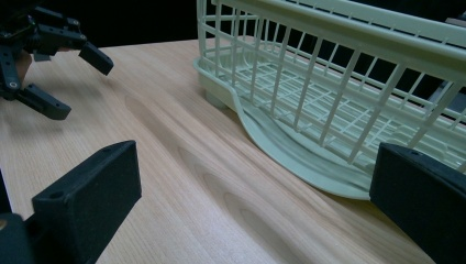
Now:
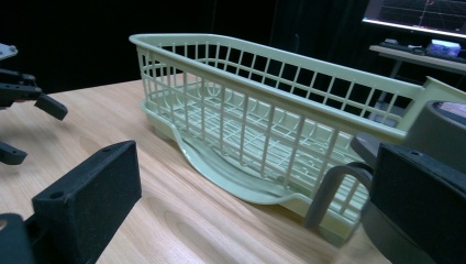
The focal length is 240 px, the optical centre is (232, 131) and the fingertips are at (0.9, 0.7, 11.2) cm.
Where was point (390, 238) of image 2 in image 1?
out of view
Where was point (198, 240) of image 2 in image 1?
[267, 234]
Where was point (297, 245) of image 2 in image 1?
[393, 256]
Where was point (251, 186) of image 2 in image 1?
[326, 172]
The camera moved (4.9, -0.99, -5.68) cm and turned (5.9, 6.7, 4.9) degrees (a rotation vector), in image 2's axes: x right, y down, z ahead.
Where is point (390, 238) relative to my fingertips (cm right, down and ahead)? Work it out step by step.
In image 1: out of view, so can't triangulate
Depth ≈ 11.6 cm
Right of the camera = (x - centre x) × depth / focal length = (390 - 232) × 11.6 / 240 = 7.6 cm
Down from the camera = (y - centre y) × depth / focal length = (238 - 131) × 11.6 / 240 = 5.2 cm
Offset = (right, down, depth) - fingertips = (7.6, 5.2, 11.6) - (0.9, 0.7, 11.2) = (6.7, 4.5, 0.4) cm
Between the fingers? no
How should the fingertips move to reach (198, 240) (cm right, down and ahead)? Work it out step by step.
In image 1: (267, 234)
Lens distortion: small
Corrected for the turn = (267, 234) rotated by (-5.9, -6.7, -4.9) degrees = (250, 261)
Disparity in x = 250 - 198 = 52 px
Pixels from centre = 250 - 232 = 18 px
Depth = (focal length × move right - pixels from centre × move ahead) / disparity = (240 × 4.9 - 18 × (-5.68)) / 52 = (1176 - (-102.24)) / 52 = 1278.24 / 52 = 24.6 cm
Right of the camera = (x - centre x) × depth / focal length = (198 - 232) × 24.6 / 240 = -3.5 cm
Down from the camera = (y - centre y) × depth / focal length = (240 - 131) × 24.6 / 240 = 11.2 cm
Offset = (right, down, depth) - fingertips = (-3.5, 11.2, 24.6) - (0.9, 0.7, 11.2) = (-4.4, 10.5, 13.4) cm
Between the fingers? no
